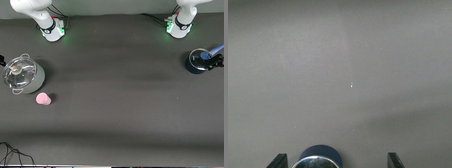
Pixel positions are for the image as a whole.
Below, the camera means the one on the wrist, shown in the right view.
How far should the hand move laterally to line up with the blue saucepan at (322, 152)?
Left: 78 millimeters.
What's the along-axis gap between the gripper tips and the blue saucepan at (322, 152)?
382 millimeters.
